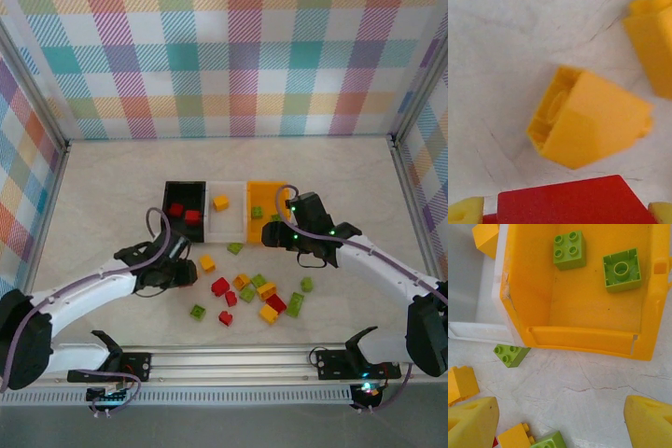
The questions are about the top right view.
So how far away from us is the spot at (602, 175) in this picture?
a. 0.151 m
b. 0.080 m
a
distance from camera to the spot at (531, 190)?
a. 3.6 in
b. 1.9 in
a
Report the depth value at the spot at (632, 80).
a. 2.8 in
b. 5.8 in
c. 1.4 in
b
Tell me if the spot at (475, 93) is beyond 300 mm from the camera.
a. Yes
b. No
b
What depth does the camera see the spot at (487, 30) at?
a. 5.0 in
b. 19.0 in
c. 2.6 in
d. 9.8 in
a
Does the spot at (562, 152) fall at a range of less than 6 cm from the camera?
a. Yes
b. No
b
